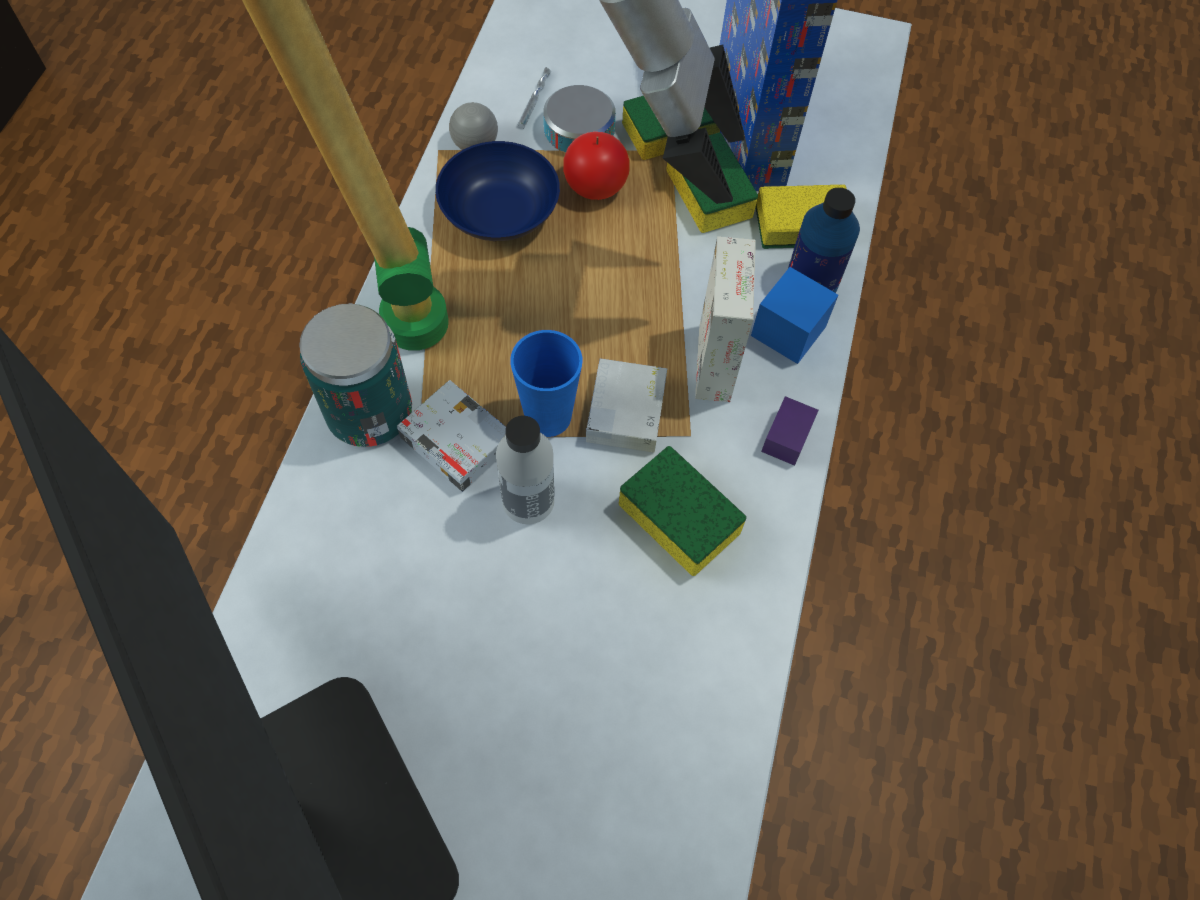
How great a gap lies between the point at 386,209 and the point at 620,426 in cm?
30.5

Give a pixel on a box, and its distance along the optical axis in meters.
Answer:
(453, 435), 1.028 meters

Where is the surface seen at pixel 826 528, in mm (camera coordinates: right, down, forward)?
(377, 131, 1734)

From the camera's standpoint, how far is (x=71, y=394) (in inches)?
71.24

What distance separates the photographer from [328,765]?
2.949ft

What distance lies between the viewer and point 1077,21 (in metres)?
2.308

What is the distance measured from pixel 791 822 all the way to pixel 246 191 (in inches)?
59.48

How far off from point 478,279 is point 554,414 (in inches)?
8.83

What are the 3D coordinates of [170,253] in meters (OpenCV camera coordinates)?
(-0.805, -0.368, 1.952)

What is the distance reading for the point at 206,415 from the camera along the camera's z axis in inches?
70.79

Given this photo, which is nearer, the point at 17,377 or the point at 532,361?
the point at 17,377

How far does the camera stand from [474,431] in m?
1.030

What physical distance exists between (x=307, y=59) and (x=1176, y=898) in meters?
1.568

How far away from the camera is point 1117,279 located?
6.517 ft

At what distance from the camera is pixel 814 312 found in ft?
3.508

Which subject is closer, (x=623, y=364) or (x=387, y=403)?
(x=387, y=403)

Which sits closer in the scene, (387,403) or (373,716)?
(373,716)

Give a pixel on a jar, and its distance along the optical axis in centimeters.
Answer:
[355, 374], 93.5 centimeters

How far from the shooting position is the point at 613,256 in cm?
116.7
